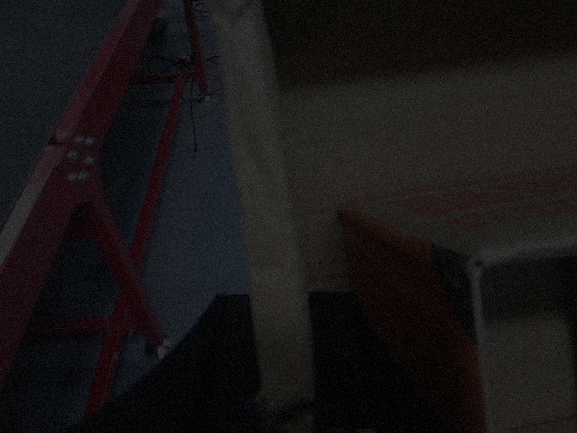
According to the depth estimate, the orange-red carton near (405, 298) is 16 cm from the camera.
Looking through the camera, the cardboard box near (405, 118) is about 25 cm away.
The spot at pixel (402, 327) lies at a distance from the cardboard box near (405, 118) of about 12 cm.
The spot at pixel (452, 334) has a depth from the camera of 13 cm.
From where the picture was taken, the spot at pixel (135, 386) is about 7 cm away.
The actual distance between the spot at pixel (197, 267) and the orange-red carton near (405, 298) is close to 98 cm.
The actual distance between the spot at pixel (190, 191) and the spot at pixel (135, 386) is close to 118 cm.
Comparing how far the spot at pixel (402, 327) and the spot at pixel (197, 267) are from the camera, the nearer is the spot at pixel (402, 327).
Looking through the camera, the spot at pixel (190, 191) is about 123 cm away.
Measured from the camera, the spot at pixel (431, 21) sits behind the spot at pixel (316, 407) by 17 cm.
